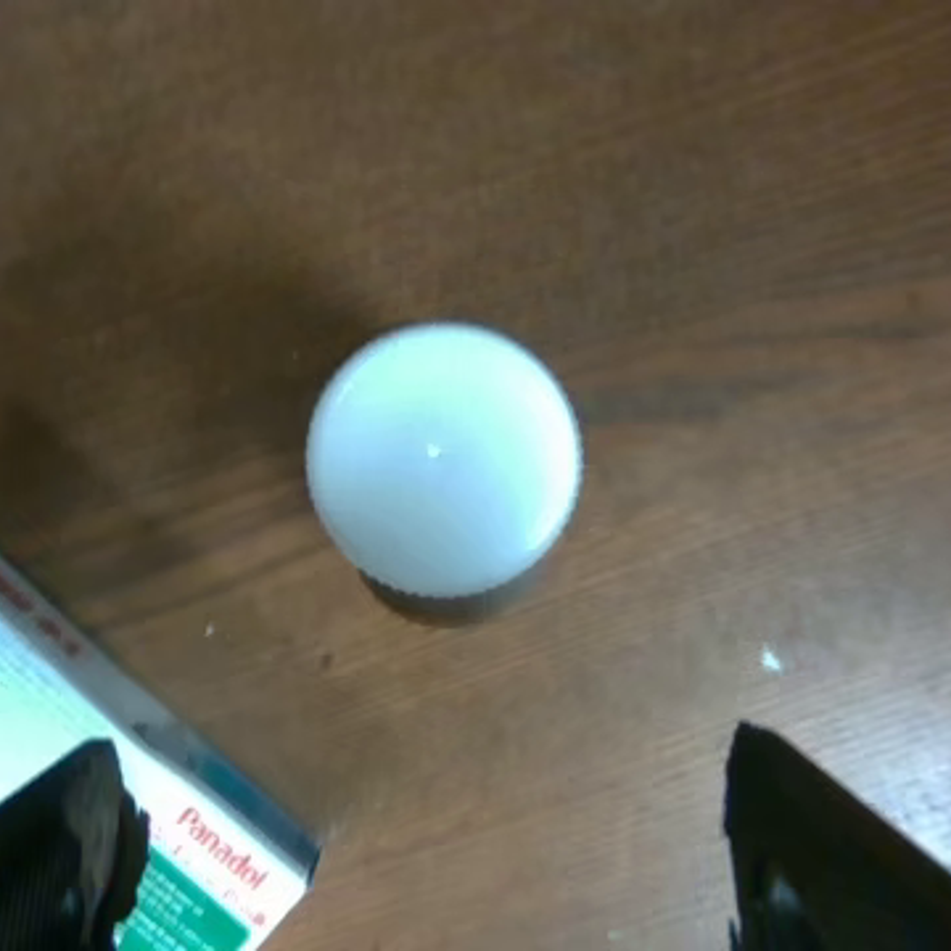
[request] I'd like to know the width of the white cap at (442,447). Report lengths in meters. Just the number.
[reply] 0.030
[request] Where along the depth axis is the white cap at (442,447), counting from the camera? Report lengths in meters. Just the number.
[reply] 0.094
